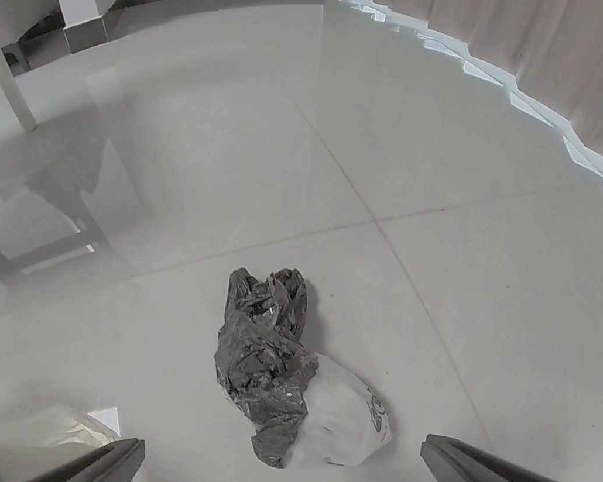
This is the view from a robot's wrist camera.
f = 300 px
Q1. Check which of the spot at pixel 420,336 and the spot at pixel 513,81 is farther from the camera.
A1. the spot at pixel 513,81

Q2. What is the depth value of the spot at pixel 193,178? I need it in m.
A2. 0.407 m

Q3. I'd like to know the distance between the spot at pixel 420,336 and the spot at pixel 192,392. I need it in m.
A3. 0.226 m

Q4. how far away is the spot at pixel 350,361 from the camera in this shot
I need it in m.
A4. 0.265 m

